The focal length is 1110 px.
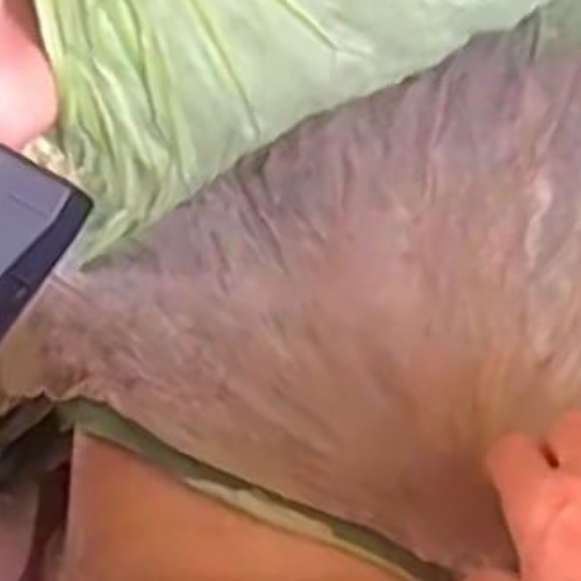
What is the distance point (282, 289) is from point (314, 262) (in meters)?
0.02

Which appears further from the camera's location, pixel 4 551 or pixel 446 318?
pixel 4 551

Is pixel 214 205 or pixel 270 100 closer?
pixel 270 100

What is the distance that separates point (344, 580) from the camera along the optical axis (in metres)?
0.50

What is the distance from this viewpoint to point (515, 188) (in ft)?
1.81

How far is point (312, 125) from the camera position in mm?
559

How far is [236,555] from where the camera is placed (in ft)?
1.64

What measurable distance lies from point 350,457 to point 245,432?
49mm

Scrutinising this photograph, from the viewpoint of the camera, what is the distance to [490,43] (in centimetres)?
58.0

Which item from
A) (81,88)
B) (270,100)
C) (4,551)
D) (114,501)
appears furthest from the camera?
(4,551)

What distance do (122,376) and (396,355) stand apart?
0.13 meters

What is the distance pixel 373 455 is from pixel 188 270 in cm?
12.5

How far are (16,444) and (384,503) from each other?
286 mm

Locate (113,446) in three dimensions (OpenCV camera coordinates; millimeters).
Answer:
(-81, 71, 508)

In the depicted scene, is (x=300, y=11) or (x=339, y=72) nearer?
(x=300, y=11)

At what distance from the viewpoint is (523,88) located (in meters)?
0.57

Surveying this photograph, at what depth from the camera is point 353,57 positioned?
482 mm

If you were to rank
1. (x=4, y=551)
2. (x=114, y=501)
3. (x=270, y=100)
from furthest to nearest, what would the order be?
(x=4, y=551), (x=114, y=501), (x=270, y=100)

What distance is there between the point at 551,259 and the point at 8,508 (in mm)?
368

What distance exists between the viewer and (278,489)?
1.647ft

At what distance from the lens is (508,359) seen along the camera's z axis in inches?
20.70

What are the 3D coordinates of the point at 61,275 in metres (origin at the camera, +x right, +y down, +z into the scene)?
(-0.111, -0.007, 0.535)

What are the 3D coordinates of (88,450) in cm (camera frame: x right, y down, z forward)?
(-9.3, 7.3, 51.0)
